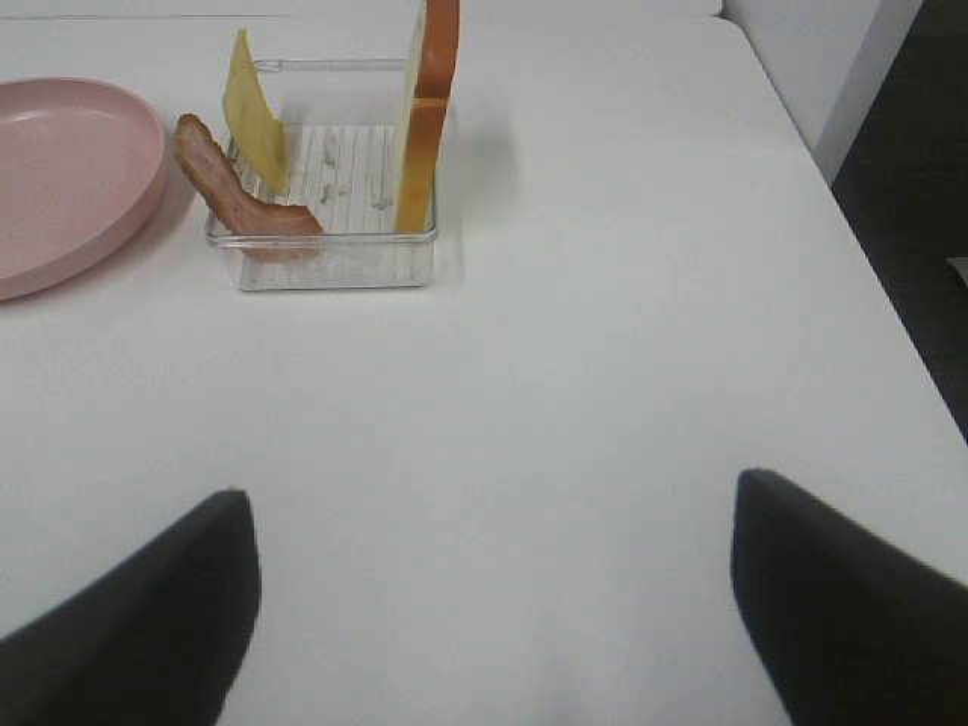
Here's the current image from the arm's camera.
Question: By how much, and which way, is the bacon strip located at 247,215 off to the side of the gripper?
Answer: Left 132 millimeters

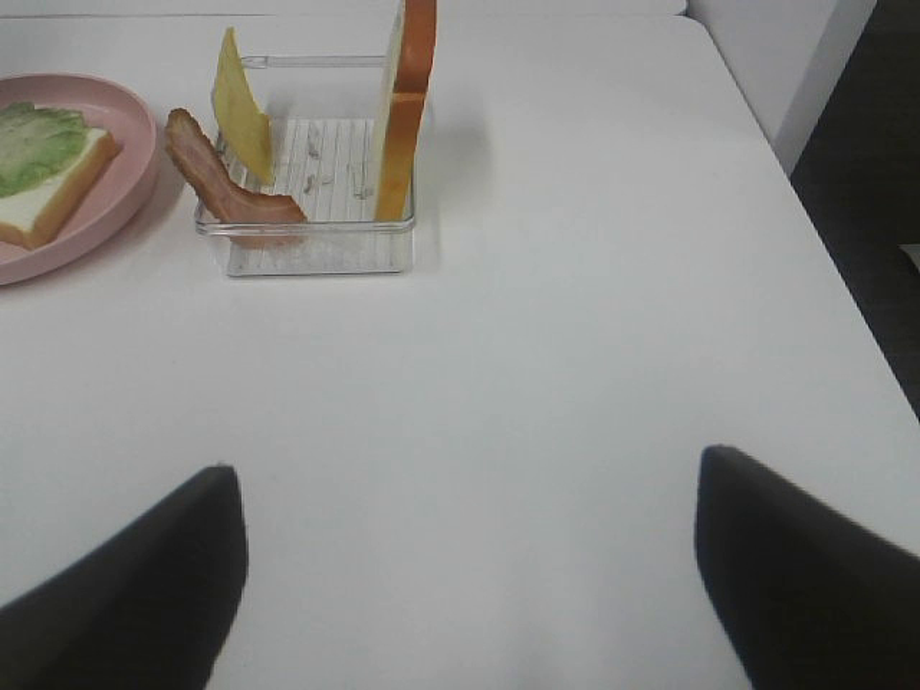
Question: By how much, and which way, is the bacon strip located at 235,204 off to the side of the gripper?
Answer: Left 132 millimeters

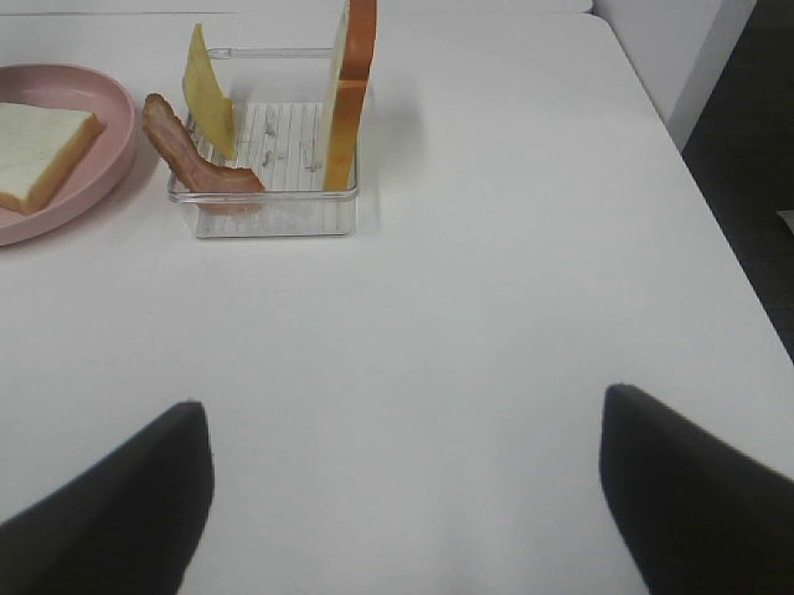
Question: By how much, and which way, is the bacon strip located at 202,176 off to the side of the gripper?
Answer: Left 132 millimeters

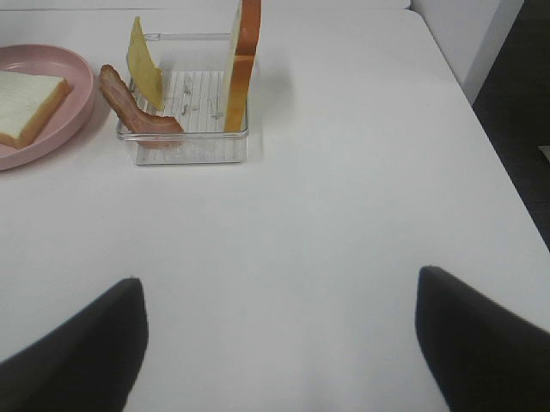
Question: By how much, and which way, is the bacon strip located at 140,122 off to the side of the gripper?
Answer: Left 132 millimeters

